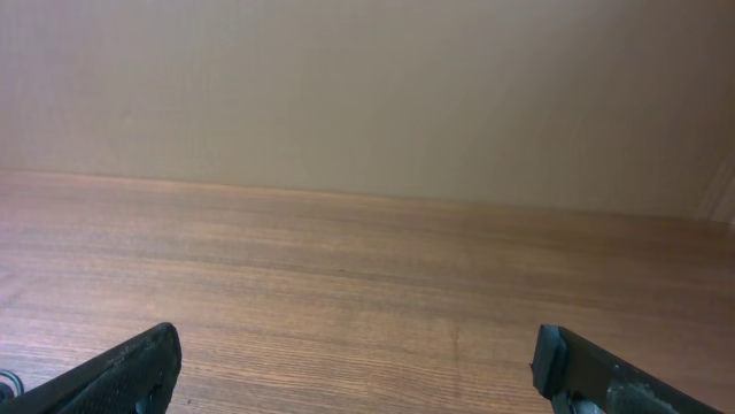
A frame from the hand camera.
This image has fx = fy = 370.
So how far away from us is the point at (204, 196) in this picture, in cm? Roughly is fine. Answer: approx. 61 cm
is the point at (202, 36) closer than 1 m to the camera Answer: yes
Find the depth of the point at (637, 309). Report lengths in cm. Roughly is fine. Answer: approx. 39 cm
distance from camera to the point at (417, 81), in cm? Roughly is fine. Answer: approx. 55 cm
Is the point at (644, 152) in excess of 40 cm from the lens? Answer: yes
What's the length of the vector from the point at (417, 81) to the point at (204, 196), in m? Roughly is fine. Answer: approx. 0.38 m
